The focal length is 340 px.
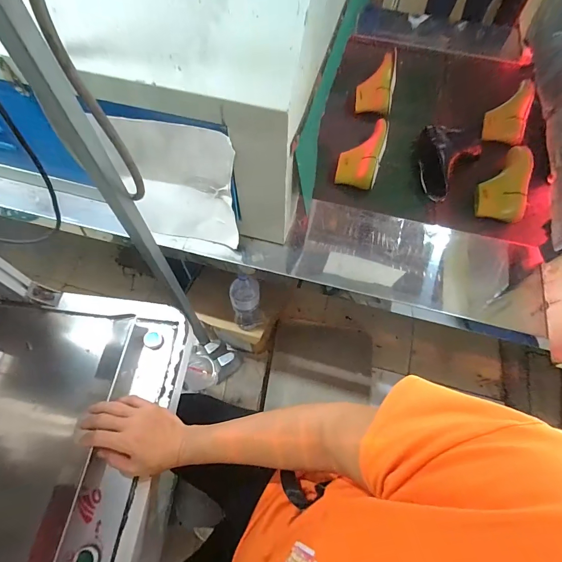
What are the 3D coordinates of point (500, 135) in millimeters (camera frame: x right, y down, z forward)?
(639, -423, 997)

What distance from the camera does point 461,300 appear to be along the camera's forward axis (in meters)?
1.111

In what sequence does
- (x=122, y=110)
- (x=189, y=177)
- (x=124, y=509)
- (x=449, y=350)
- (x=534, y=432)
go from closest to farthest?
(x=534, y=432) < (x=124, y=509) < (x=122, y=110) < (x=189, y=177) < (x=449, y=350)

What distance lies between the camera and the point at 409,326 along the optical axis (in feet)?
4.908

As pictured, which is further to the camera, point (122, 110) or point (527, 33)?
point (527, 33)

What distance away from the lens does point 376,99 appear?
102.5 centimetres

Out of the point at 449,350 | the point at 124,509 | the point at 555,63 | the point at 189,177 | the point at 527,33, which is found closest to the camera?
the point at 124,509

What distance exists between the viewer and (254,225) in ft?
2.469

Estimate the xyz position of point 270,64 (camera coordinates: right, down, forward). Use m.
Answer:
(-0.014, -0.303, 0.479)

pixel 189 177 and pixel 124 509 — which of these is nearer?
pixel 124 509

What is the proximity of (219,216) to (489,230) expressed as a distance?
2.429ft

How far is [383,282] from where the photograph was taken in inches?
72.19

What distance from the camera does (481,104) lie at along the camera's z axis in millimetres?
1052

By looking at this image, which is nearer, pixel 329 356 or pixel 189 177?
pixel 189 177

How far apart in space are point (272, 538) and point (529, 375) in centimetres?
141.8

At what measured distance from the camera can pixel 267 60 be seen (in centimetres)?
47.8

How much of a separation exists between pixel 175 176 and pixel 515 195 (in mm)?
826

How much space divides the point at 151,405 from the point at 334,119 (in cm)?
95.9

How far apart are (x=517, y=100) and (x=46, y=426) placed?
1405 millimetres

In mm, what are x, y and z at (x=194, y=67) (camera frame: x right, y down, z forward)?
(-124, -308, 495)

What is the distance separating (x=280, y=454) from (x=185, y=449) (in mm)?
140

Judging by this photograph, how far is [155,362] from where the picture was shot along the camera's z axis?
562mm

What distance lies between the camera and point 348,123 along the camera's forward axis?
106.1cm
